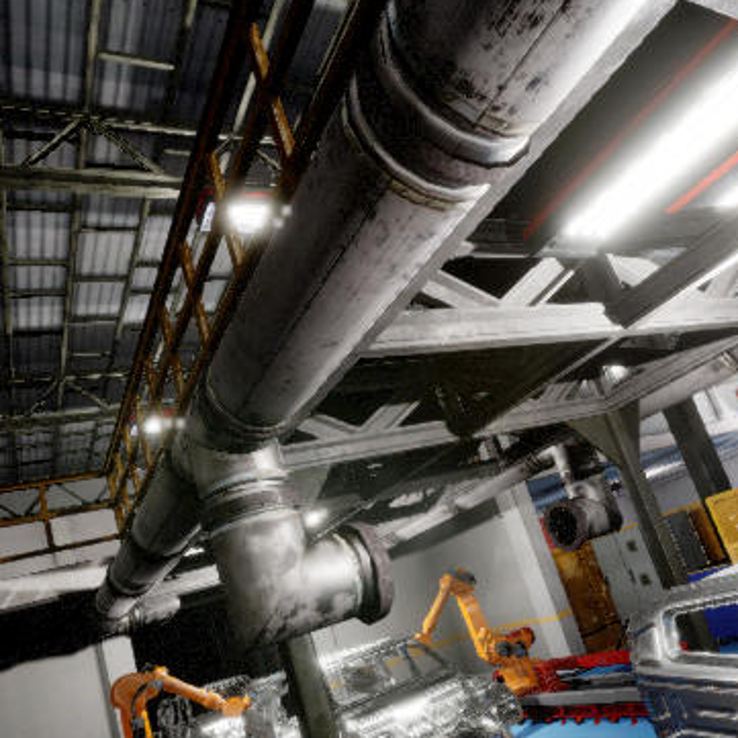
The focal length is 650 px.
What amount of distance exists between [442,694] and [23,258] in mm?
9277

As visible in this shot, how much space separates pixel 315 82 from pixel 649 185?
700 centimetres

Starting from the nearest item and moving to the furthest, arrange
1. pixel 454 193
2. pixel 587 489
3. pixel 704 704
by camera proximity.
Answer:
1. pixel 454 193
2. pixel 704 704
3. pixel 587 489

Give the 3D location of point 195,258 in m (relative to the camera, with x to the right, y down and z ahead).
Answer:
(-3.10, -1.93, 12.51)

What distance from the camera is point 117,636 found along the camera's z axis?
40.3 ft

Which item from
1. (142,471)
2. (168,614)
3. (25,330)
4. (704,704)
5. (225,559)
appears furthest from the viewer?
(142,471)

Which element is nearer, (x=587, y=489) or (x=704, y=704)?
(x=704, y=704)

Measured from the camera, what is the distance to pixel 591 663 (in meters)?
8.99

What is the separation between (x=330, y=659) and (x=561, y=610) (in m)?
5.68

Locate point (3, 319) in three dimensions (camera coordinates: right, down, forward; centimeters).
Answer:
(-654, -80, 1261)

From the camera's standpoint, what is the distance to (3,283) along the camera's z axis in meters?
11.5

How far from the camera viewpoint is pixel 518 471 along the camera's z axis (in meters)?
8.27

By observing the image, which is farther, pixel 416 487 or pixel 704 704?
pixel 416 487

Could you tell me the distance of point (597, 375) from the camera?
22.4 feet

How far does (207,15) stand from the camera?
323 inches

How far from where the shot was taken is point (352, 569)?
3.54 metres

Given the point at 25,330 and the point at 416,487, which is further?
the point at 25,330

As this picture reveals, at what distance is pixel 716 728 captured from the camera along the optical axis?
9.02ft

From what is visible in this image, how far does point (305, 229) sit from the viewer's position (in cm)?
219

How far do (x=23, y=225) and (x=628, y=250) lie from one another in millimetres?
9437

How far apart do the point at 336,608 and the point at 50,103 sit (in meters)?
7.82

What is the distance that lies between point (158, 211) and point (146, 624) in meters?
6.90

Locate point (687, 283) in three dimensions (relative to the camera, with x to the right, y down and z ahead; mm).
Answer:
(1861, -485, 3713)
